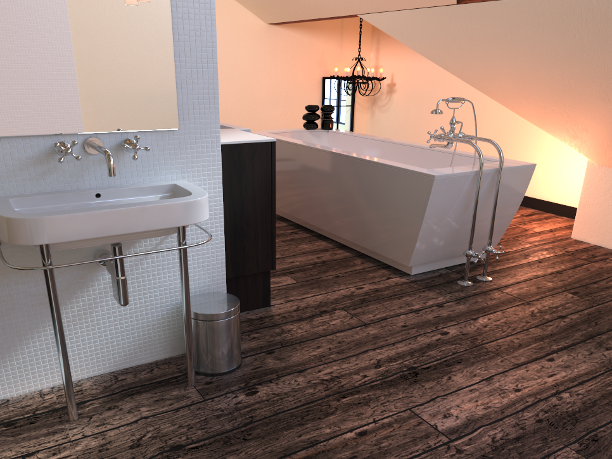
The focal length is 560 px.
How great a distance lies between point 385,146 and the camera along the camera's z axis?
423cm

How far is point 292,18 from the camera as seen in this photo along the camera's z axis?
5366 millimetres

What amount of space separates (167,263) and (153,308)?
0.20m

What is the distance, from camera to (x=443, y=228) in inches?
123

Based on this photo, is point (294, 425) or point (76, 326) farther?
point (76, 326)

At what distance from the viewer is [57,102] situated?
1.83 m

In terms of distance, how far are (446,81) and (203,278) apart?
4.18 meters

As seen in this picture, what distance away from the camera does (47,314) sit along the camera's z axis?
2.02m

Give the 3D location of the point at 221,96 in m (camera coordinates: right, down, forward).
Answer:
(-0.86, -1.35, 5.78)

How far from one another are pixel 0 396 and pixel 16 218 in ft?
2.75

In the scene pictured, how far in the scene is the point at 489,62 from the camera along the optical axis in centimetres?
390

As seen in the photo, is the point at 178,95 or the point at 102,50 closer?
the point at 102,50

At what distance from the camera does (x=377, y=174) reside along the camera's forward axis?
324 cm

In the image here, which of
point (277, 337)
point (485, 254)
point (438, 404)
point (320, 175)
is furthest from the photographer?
point (320, 175)

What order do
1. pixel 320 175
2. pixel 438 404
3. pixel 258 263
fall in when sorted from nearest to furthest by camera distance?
pixel 438 404, pixel 258 263, pixel 320 175

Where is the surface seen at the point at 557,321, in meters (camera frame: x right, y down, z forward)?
(1.23, 0.45, 2.73)

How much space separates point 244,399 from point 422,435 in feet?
2.14

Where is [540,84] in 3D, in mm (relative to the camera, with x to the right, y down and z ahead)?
(1535, -947, 3701)

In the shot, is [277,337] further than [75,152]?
Yes

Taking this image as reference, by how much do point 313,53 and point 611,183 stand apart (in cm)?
352

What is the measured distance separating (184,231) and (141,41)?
66 centimetres

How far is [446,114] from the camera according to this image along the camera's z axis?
5.73 metres

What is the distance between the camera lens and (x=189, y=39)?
2.02 m
